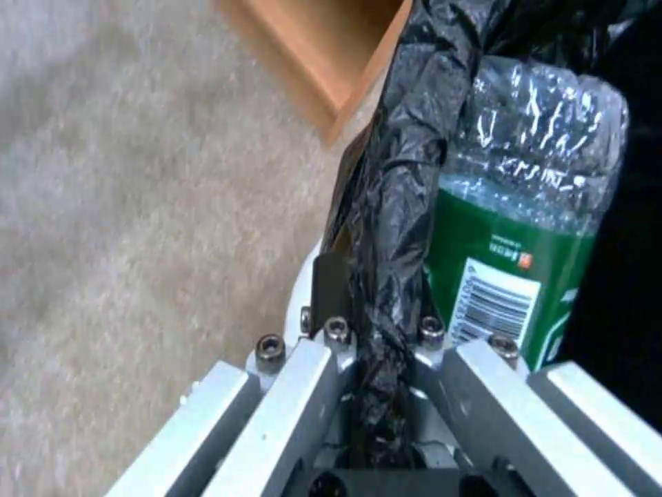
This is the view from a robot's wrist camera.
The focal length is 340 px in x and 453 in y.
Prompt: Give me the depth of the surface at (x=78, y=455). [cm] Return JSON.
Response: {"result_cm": 32.7}

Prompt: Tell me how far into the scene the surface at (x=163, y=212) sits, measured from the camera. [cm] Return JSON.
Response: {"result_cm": 42.3}

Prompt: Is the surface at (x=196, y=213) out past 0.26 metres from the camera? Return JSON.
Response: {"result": true}

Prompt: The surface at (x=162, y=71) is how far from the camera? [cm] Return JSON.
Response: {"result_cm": 47.6}

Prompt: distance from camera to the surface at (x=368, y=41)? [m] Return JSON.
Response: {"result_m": 0.581}

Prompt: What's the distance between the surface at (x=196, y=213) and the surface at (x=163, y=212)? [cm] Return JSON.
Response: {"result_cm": 4.0}

